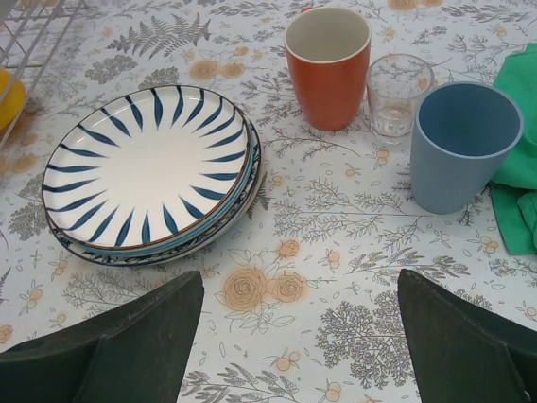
### Measuring the light-blue cup's sideways offset from the gripper along the camera's left-to-right axis, is it negative or positive? Format: JSON
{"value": "positive"}

### To slip past the light-blue cup without contact, should the gripper travel along the right or left part of the frame? Format: JSON
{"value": "left"}

